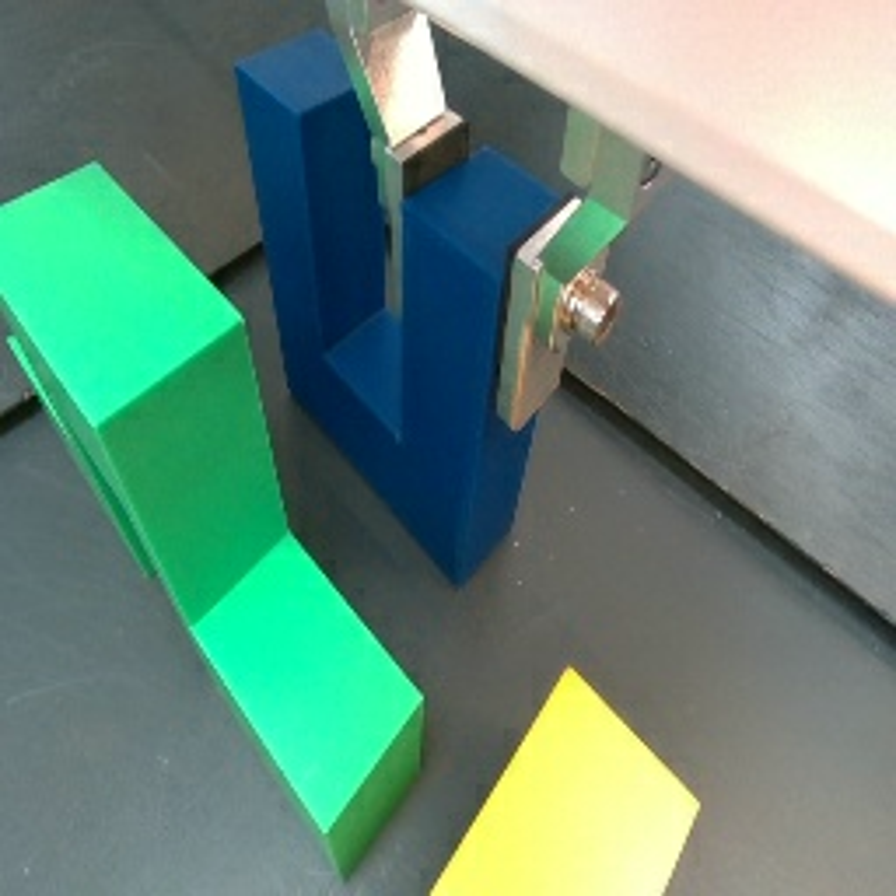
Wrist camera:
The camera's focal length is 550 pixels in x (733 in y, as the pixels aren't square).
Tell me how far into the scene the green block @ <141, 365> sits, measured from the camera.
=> 3.8 inches
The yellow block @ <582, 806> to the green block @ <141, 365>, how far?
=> 4.5 inches
